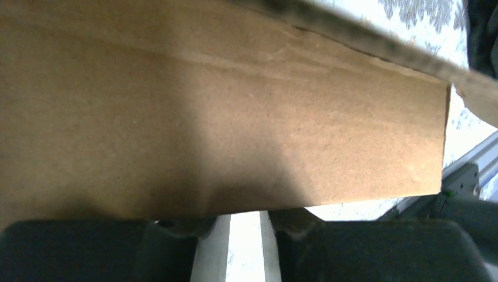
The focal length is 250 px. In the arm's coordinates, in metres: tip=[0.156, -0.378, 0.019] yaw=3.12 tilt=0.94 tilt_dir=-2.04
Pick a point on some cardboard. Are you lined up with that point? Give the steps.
Cardboard: at (151, 142)
Where the gripper would land if it went straight down: (246, 175)
Gap right in the picture ≈ -0.062 m
Gap up in the picture ≈ 0.024 m
Picture right, in the arm's axes = (cos(yaw), sin(yaw)) = (cos(3.12), sin(3.12)) = (-1.000, 0.022)
Picture up, in the arm's axes = (-sin(yaw), cos(yaw)) = (-0.022, -1.000)
Move = gap right * picture right + gap up * picture up = -0.062 * (-1.000, 0.022) + 0.024 * (-0.022, -1.000) = (0.061, -0.025) m
Target = tip + move = (0.156, -0.378) + (0.061, -0.025) = (0.217, -0.403) m
Length of the move = sqrt(0.061^2 + (-0.025)^2) = 0.066 m
Lined up (within 0.02 m)? 0.066 >= 0.02, so no
